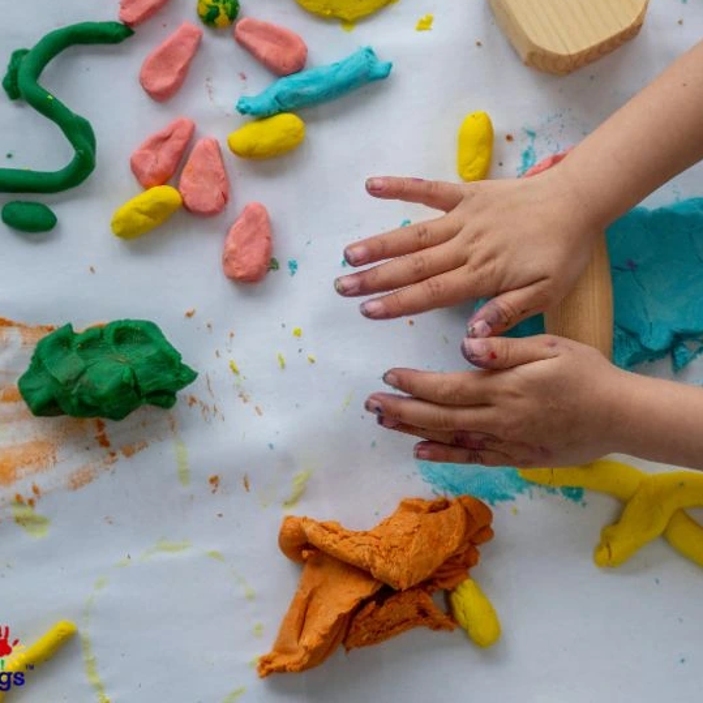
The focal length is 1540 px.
depth of the green squiggle 79.3 centimetres
how far is the point at (278, 348) from the green squiggle located at (46, 108) in real life 17.2 centimetres
How far does the point at (399, 339) lie from the point of view of this shot? 81.0 centimetres
Distance from camera to the point at (72, 120): does it exceed 200 centimetres? no
Work out how far the point at (278, 348) is from the camera's viewpoint. 80.6 centimetres
